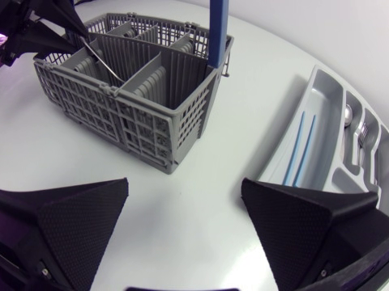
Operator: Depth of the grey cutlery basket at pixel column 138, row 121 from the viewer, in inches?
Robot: 5.5 inches
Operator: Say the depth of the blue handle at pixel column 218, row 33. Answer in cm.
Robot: 12.2 centimeters
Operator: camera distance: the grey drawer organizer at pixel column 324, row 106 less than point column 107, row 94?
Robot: No
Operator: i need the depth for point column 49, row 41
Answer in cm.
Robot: 14.1 centimeters
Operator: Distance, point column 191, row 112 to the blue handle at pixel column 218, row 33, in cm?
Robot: 6.9 centimeters
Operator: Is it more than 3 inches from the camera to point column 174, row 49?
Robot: Yes
